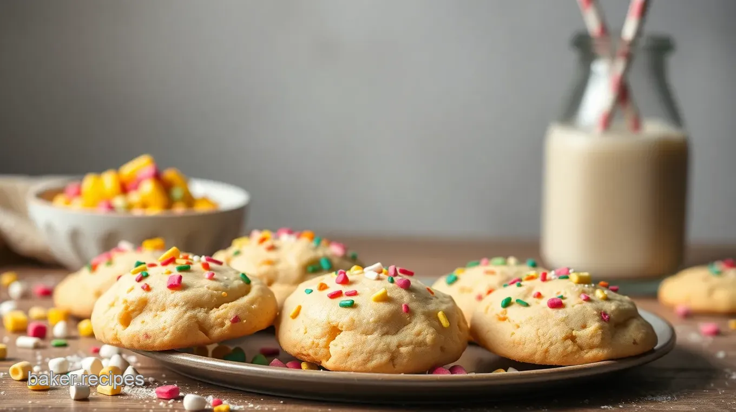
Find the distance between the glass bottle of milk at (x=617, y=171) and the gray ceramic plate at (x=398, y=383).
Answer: The gray ceramic plate at (x=398, y=383) lies at a distance from the glass bottle of milk at (x=617, y=171) of about 26.7 cm.
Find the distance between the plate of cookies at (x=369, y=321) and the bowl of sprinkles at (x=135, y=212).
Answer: The bowl of sprinkles at (x=135, y=212) lies at a distance from the plate of cookies at (x=369, y=321) of about 24.8 cm.
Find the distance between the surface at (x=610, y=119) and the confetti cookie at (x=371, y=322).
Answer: The confetti cookie at (x=371, y=322) lies at a distance from the surface at (x=610, y=119) of about 25.3 cm.
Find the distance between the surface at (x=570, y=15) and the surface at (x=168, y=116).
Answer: The surface at (x=168, y=116) lies at a distance from the surface at (x=570, y=15) of about 31.7 cm.
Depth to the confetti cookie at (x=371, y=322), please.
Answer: The z-distance from the camera to the confetti cookie at (x=371, y=322) is 50.6 cm.
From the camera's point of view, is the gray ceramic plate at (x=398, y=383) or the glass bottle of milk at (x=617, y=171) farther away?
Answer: When the glass bottle of milk at (x=617, y=171) and the gray ceramic plate at (x=398, y=383) are compared by camera distance, the farther is the glass bottle of milk.
